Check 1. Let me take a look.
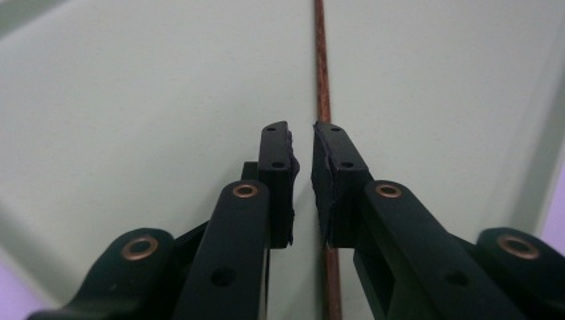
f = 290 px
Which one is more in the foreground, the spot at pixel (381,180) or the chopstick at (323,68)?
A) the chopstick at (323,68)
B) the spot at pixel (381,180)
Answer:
B) the spot at pixel (381,180)
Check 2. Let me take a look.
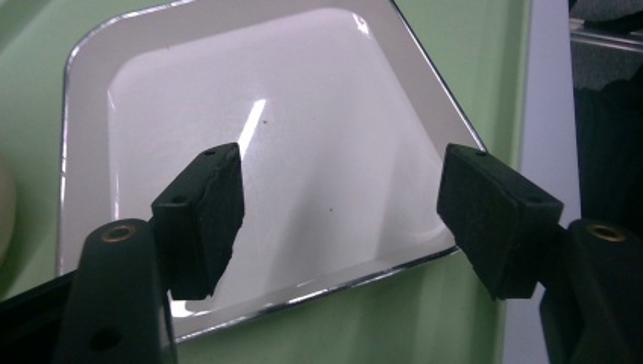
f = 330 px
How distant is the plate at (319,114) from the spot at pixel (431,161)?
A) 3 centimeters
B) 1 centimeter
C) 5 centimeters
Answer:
C) 5 centimeters
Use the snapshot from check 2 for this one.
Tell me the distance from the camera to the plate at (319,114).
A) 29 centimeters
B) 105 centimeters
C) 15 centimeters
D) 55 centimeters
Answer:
C) 15 centimeters
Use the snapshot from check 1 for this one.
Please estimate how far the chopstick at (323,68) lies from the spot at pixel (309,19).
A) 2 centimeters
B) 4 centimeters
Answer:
B) 4 centimeters
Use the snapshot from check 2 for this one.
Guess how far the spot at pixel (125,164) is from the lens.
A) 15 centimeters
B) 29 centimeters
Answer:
A) 15 centimeters
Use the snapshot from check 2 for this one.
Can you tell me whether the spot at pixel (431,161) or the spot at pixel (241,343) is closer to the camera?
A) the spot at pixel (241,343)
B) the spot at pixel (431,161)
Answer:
A) the spot at pixel (241,343)
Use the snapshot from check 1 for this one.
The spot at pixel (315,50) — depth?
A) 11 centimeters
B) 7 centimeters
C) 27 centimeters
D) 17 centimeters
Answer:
D) 17 centimeters
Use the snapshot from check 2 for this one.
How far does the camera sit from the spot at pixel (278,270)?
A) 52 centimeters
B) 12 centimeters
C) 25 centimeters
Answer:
B) 12 centimeters
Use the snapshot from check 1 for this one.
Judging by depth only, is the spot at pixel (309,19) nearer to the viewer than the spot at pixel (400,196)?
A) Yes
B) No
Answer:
B) No
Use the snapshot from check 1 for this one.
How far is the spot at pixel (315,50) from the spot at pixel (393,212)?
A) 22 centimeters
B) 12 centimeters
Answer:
B) 12 centimeters
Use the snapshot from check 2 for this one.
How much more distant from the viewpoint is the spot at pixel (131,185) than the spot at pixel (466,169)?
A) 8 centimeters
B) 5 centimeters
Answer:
B) 5 centimeters
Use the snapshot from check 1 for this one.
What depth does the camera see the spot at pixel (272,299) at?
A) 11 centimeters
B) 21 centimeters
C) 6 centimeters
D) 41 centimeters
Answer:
A) 11 centimeters
